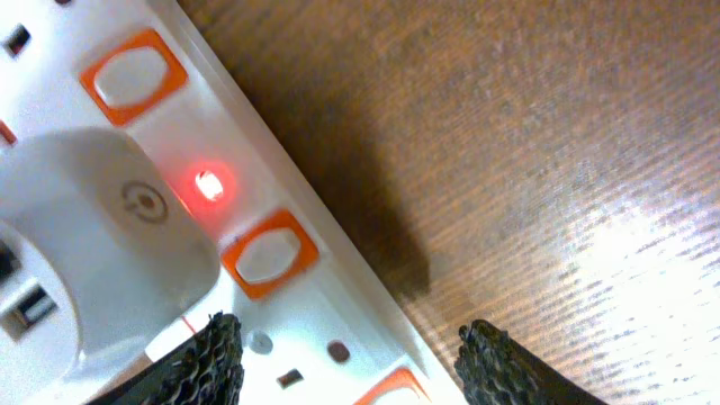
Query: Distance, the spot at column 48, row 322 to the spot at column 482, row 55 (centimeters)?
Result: 11.2
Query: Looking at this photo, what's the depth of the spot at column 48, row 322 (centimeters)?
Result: 6.5
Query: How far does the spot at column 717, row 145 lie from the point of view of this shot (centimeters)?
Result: 9.3
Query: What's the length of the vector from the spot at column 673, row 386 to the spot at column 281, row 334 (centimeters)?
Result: 11.7
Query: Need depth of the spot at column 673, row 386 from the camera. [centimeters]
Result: 10.9
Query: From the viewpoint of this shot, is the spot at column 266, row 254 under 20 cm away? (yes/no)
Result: Yes.
